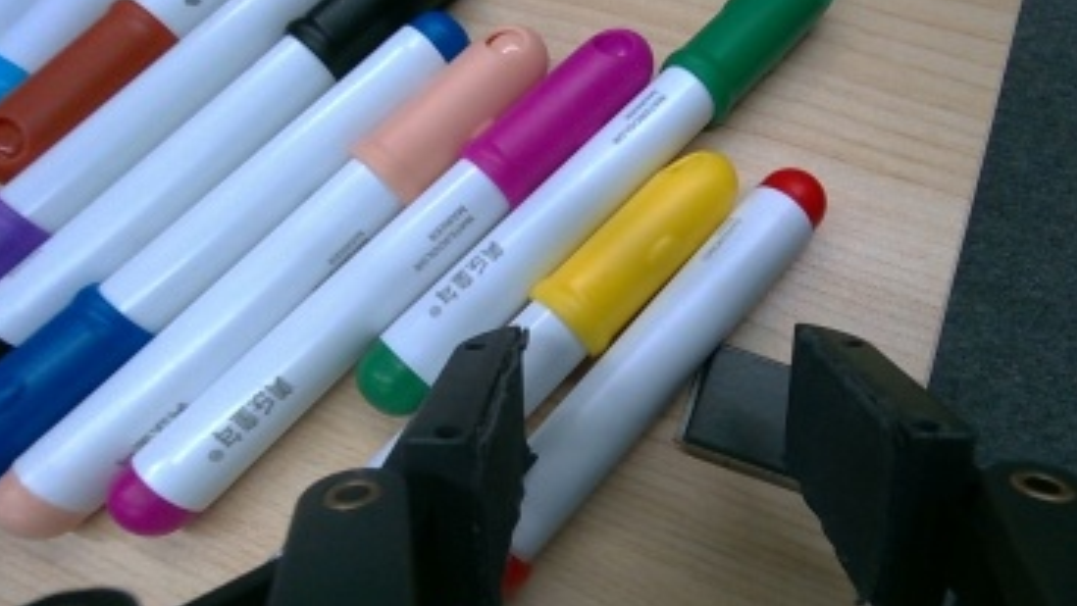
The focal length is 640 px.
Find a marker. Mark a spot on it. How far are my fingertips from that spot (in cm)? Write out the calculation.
Where the fingertips would meet: pixel (655, 366), depth ≈ 11.2 cm
Marker: pixel (713, 72), depth ≈ 13.4 cm
Forward = object depth − fingertip depth = 13.4 − 11.2 = 2.2 cm
Right of the fingertips ≈ 1.4 cm
Down from the fingertips ≈ -6.0 cm
Straight-line distance = √(forward² + right² + down²) = √(2.2² + 1.4² + (-6.0)²) = 6.5 cm
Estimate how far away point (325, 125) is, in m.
0.132
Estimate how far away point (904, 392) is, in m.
0.073
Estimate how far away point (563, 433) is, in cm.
11.6
